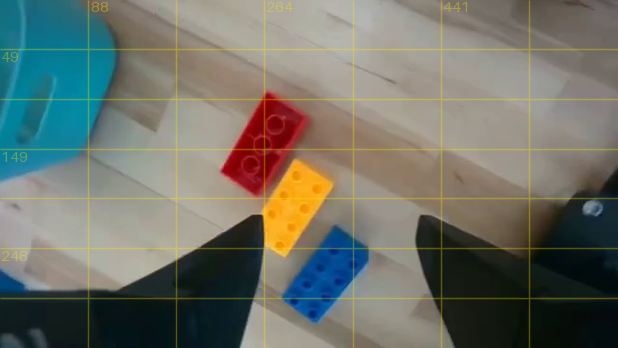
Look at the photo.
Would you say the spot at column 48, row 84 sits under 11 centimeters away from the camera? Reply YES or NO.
NO
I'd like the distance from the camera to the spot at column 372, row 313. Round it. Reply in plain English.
Relative to the camera, the spot at column 372, row 313 sits at a depth of 24 centimeters.
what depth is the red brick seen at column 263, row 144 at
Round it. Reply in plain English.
The red brick seen at column 263, row 144 appears at a camera distance of 22 centimeters.
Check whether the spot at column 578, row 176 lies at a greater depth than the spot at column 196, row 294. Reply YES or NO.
YES
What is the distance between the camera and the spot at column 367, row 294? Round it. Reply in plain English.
The depth of the spot at column 367, row 294 is 24 centimeters.
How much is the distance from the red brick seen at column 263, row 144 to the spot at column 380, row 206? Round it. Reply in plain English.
The Euclidean distance from the red brick seen at column 263, row 144 to the spot at column 380, row 206 measures 10 centimeters.
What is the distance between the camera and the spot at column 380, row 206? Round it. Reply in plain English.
From where the picture was taken, the spot at column 380, row 206 is about 23 centimeters away.
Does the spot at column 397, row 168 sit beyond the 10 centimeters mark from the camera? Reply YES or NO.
YES
